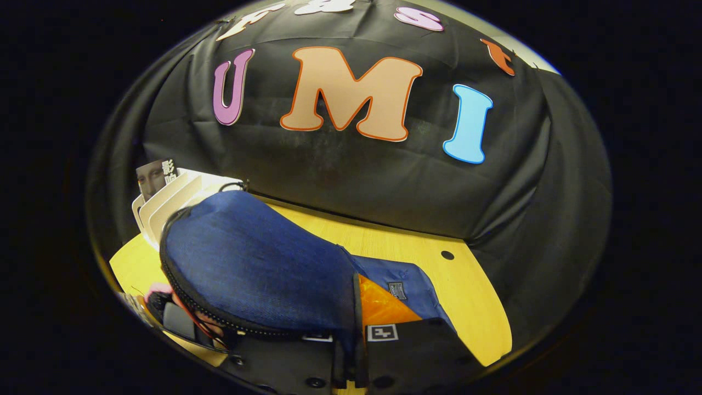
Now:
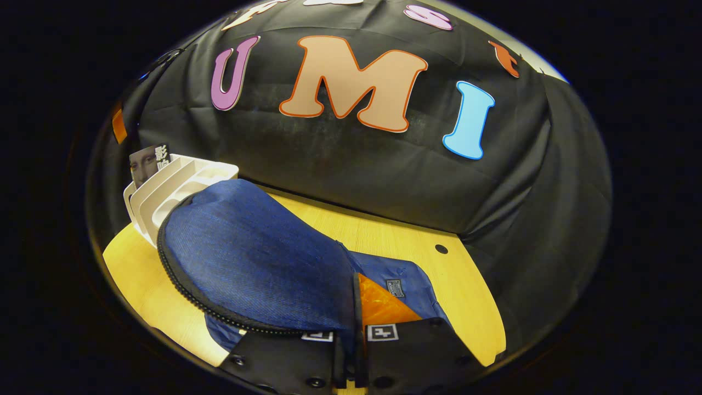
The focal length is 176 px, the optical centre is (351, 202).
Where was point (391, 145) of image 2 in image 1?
[392, 154]
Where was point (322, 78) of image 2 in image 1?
[320, 90]
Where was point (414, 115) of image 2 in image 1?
[413, 123]
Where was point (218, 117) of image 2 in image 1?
[221, 131]
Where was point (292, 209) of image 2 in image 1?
[295, 220]
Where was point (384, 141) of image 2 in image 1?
[385, 151]
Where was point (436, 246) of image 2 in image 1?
[442, 252]
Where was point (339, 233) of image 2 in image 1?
[344, 242]
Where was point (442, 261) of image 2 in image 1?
[448, 266]
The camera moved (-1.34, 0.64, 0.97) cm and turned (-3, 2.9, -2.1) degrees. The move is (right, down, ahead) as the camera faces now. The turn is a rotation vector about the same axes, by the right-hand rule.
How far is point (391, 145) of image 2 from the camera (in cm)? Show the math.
In image 1: (392, 154)
Lens distortion: too large to triangulate
Depth by eye ≈ 45.0 cm
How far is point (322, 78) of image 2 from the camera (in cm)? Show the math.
In image 1: (320, 90)
Lens distortion: too large to triangulate
Depth by eye ≈ 32.8 cm
